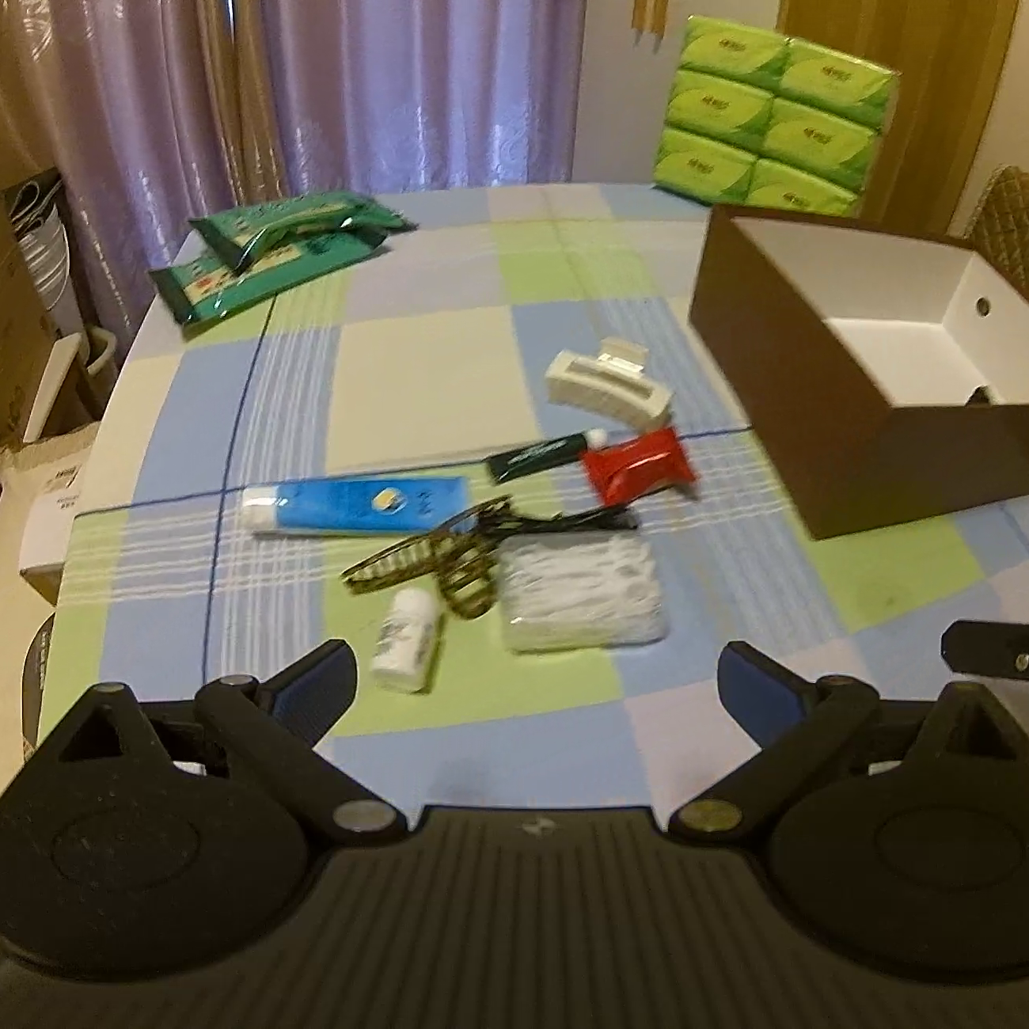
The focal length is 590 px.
Q1. To set a block down between the blue tube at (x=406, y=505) and the red sachet at (x=652, y=462) in the image, which side of the red sachet at (x=652, y=462) should it go on, right or left?
A) right B) left
A1. B

Q2. Which of the brown box at (x=894, y=441) or the small white bottle at (x=406, y=637) would a compact lightbox less easily hold for photographing?
A) the small white bottle B) the brown box
A2. B

Q3. Which way, rightward or leftward in the camera's view, must the blue tube be slid to knock into the red sachet at (x=652, y=462)?
A) leftward B) rightward
A3. B

Q4. Should the robot plan a wider path for the red sachet at (x=652, y=462) than for the brown box at (x=894, y=441)?
A) no B) yes
A4. A

Q5. Pushing it toward the image centre, which direction does the brown box at (x=894, y=441) go: left or right?
A) left B) right
A5. A

